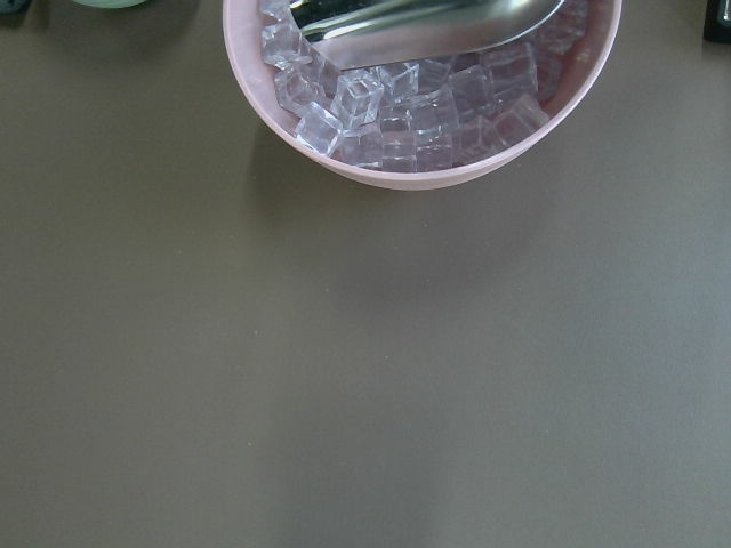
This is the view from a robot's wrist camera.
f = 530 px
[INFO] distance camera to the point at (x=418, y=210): 346 millimeters.
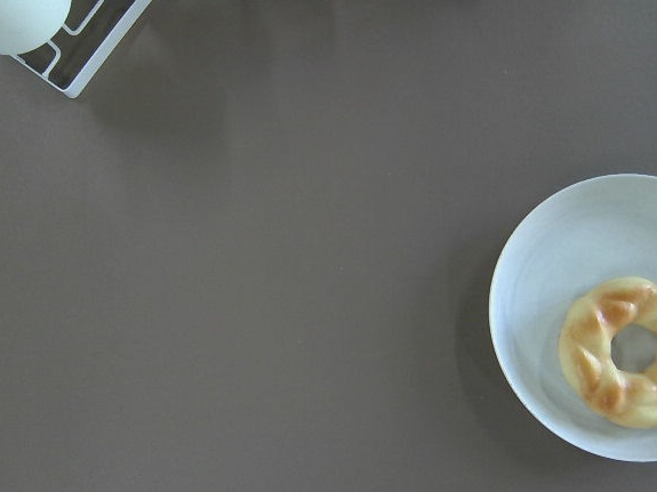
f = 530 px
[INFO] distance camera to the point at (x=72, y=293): 418 millimeters.
